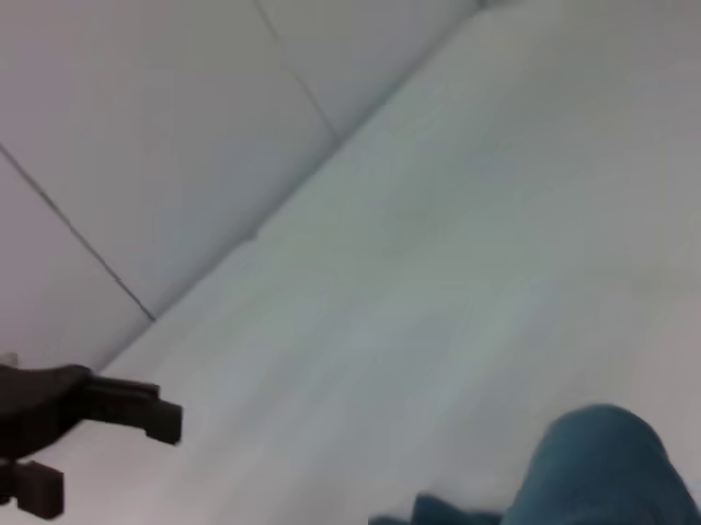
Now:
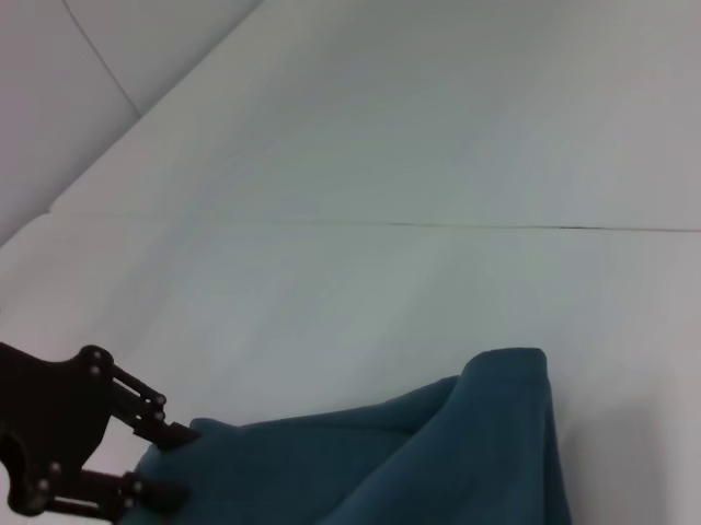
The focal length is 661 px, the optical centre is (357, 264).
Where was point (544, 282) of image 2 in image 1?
out of view
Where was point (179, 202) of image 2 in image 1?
[383, 238]
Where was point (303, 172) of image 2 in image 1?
[520, 214]
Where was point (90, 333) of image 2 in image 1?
[297, 368]
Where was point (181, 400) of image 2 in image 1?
[395, 460]
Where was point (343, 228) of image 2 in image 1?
[573, 282]
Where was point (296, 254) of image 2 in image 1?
[517, 307]
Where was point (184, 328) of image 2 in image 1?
[394, 377]
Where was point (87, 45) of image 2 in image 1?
[298, 77]
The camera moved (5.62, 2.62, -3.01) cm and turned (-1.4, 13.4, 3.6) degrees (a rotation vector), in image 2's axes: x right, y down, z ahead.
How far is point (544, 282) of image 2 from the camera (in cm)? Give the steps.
Match in image 1: out of view, so can't triangulate
Depth by eye ~ 43.8 cm
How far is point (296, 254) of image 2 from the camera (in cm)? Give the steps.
Match in image 1: (517, 307)
Lens distortion: small
With the camera's turn undone = (517, 307) rotated by (1.4, -13.4, -3.6) degrees = (361, 285)
Parallax in x = 361 - 296 = 65 px
Pixels from centre = 361 - 357 = 4 px
Depth = (focal length * move right - pixels from centre * move ahead) / parallax = (661 * 5.62 - 4 * (-3.01)) / 65 = (3714.82 - (-12.04)) / 65 = 3726.86 / 65 = 57.3 cm
